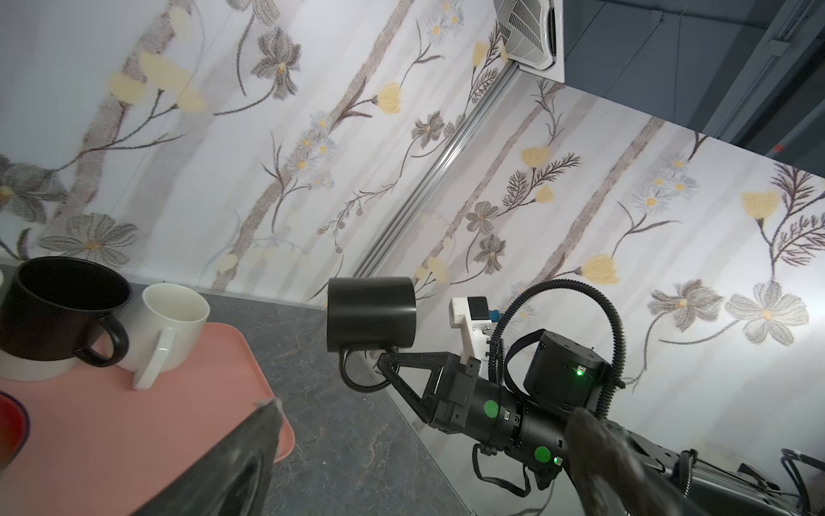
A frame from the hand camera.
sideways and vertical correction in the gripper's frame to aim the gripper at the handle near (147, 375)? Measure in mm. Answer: To center the handle near (147, 375) on the tool axis, the gripper moves 334 millimetres left and 193 millimetres down.
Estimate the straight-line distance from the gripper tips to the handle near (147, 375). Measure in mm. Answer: From the end effector fingertips to the handle near (147, 375) it is 433 millimetres.
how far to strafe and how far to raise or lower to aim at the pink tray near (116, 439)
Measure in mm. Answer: Before approaching the pink tray near (116, 439), the arm must first move 336 millimetres left and 225 millimetres down.
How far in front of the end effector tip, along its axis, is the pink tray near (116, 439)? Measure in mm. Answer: The forward offset of the pink tray near (116, 439) from the gripper's fingertips along the gripper's axis is 142 millimetres.
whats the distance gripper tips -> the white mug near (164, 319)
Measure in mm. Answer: The separation between the fingertips and the white mug near (164, 319) measures 436 millimetres.
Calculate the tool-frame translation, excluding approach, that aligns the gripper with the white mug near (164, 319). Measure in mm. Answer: The sideways and vertical offset from the gripper's axis to the white mug near (164, 319) is 331 millimetres left and 150 millimetres down.
